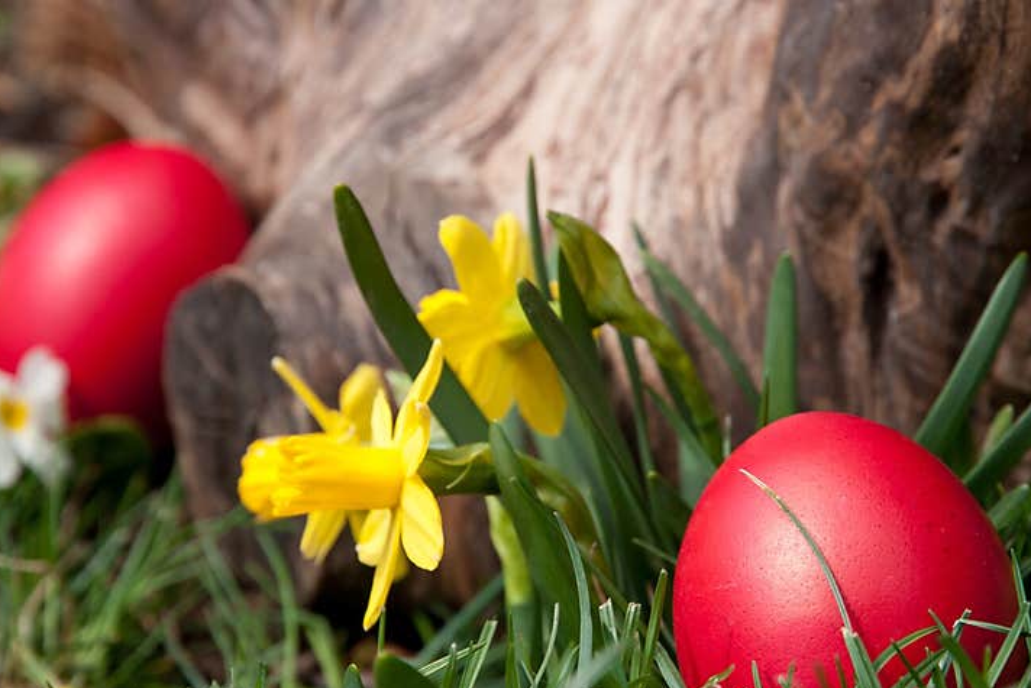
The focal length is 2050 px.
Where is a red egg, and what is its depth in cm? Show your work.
Pixel: (865, 548)
Edges: (676, 597), (992, 527)
Span in pixels = sqrt((992 - 676)^2 + (597 - 527)^2) = 324 px
Physical span ≈ 4.4 cm
Depth = focal length * physical span / span in pixels = 2050 * 4.4 / 324 = 27.8 cm
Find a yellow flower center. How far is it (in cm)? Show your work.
Pixel: (322, 477)
Edges: (243, 477), (404, 475)
Span in pixels = sqrt((404 - 243)^2 + (477 - 475)^2) = 161 px
Physical span ≈ 2.3 cm
Depth = focal length * physical span / span in pixels = 2050 * 2.3 / 161 = 29.3 cm
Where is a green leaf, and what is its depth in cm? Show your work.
Pixel: (401, 317)
Edges: (335, 190), (471, 439)
Span in pixels = sqrt((471 - 335)^2 + (439 - 190)^2) = 284 px
Physical span ≈ 4.2 cm
Depth = focal length * physical span / span in pixels = 2050 * 4.2 / 284 = 30.3 cm
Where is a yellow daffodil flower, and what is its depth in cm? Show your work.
Pixel: (358, 483)
Edges: (245, 456), (436, 500)
Span in pixels = sqrt((436 - 245)^2 + (500 - 456)^2) = 196 px
Physical span ≈ 2.8 cm
Depth = focal length * physical span / span in pixels = 2050 * 2.8 / 196 = 29.3 cm
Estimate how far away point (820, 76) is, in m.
0.330
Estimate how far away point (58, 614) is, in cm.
40.3
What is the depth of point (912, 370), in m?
0.348
